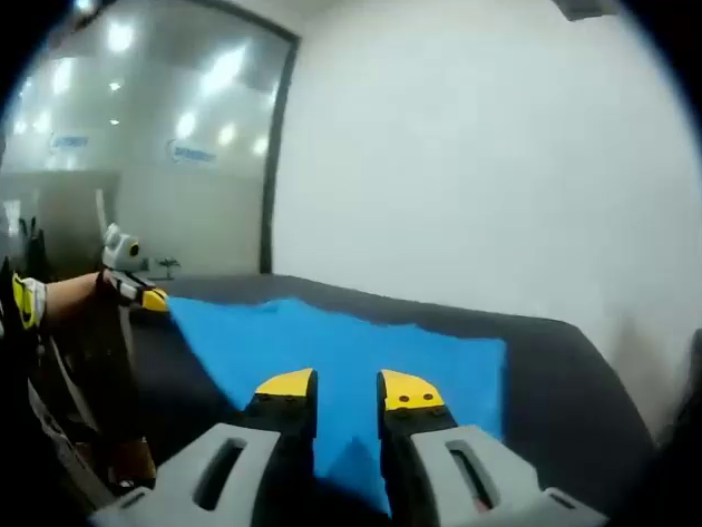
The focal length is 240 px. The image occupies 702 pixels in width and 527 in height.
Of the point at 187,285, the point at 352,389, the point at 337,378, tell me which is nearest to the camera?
the point at 352,389

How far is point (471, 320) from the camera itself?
0.485 m

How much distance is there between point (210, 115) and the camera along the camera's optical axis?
0.795m

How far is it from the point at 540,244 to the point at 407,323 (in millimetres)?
420

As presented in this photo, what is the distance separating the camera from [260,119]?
1016mm

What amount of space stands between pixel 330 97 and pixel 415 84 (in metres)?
0.418

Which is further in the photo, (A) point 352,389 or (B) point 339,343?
(B) point 339,343

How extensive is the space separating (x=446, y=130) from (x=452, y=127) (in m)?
0.025

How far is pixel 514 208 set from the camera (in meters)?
0.511

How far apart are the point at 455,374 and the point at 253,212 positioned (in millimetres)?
1126

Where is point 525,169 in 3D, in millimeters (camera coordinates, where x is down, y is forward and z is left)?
(-255, 474, -476)

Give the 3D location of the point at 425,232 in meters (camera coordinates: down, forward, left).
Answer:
(-0.094, 0.682, -0.223)

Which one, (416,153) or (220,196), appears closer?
(416,153)

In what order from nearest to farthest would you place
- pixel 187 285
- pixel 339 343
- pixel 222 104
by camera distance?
pixel 339 343 → pixel 187 285 → pixel 222 104

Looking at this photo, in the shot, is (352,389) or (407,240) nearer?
(352,389)

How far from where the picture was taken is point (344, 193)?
0.858 meters

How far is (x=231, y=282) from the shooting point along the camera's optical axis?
790 mm

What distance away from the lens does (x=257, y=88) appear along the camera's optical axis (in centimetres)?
95.0

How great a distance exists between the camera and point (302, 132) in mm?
995

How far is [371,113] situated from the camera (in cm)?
76.0

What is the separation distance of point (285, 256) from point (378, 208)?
1.739 ft

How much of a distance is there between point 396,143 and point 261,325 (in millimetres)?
691

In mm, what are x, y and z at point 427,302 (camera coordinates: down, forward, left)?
(119, 687, -233)
